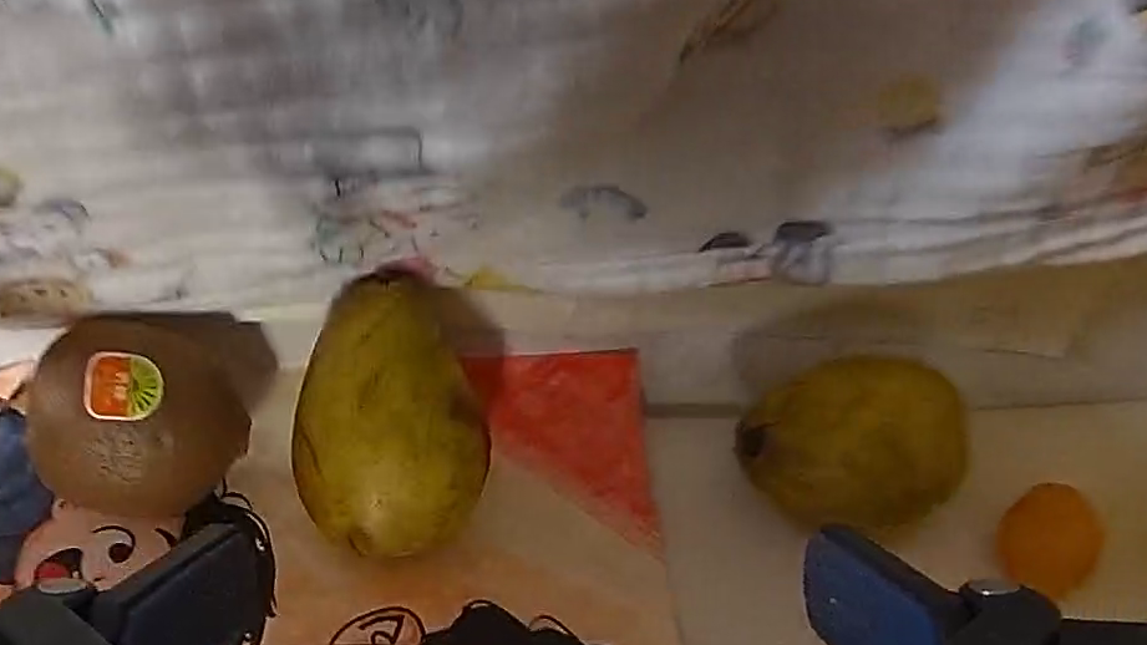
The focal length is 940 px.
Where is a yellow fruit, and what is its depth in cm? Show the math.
Location: (391, 445)
Opposite edges: (390, 275), (390, 555)
Size in pixels = 555 − 275 = 280 px
Physical size ≈ 7.3 cm
Depth = focal length × physical size ÷ size in pixels = 940 × 7.3 ÷ 280 = 24.5 cm
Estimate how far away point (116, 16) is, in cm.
16.2
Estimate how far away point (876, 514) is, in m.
0.241
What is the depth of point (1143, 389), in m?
0.301
